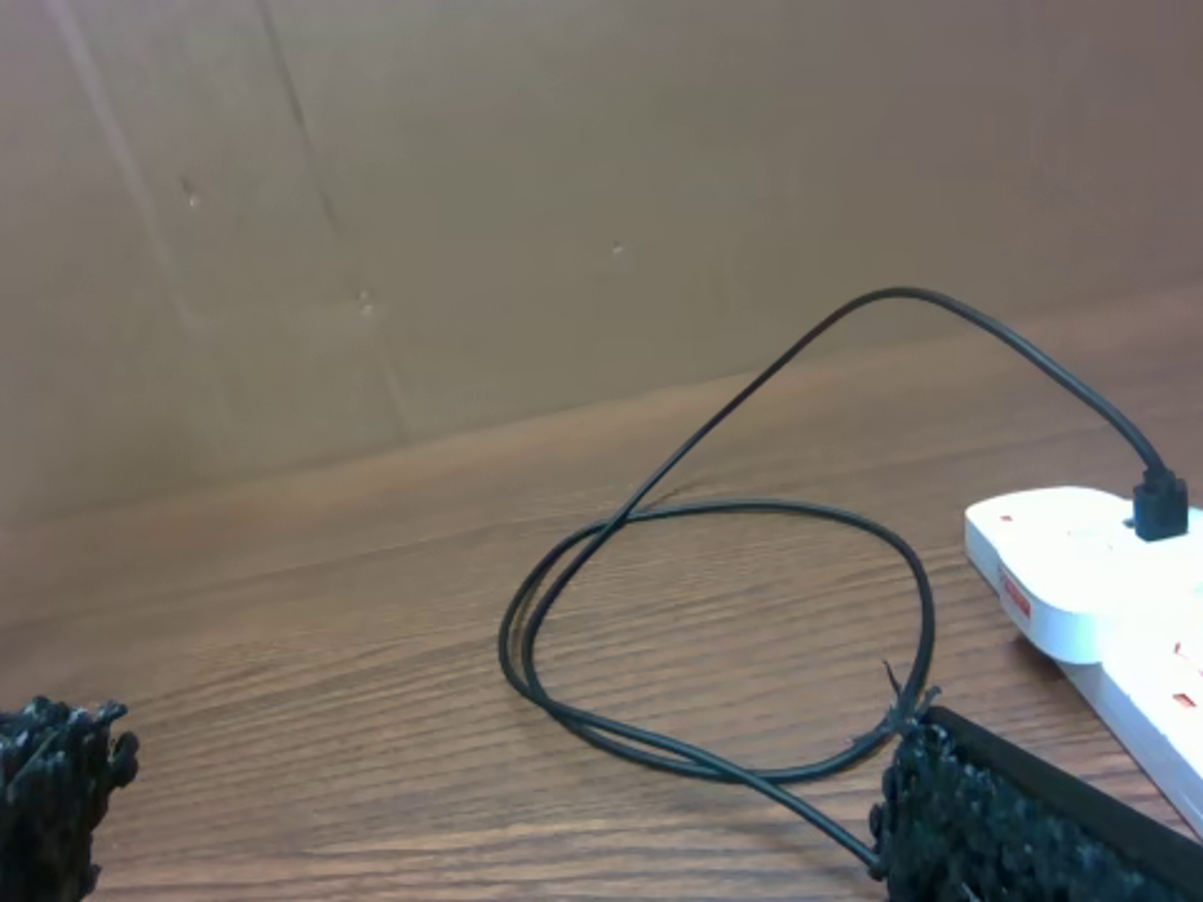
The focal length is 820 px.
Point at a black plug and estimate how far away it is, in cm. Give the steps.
Location: (1161, 492)
Opposite edges: (1160, 469), (1160, 537)
Apparent size = 537 - 469 = 68 px
Real size ≈ 2.3 cm
Depth = focal length · real size / apparent size = 820 · 2.3 / 68 = 27.7 cm
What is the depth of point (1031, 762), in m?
0.077
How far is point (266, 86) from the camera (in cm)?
55.8
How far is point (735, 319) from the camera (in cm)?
60.3
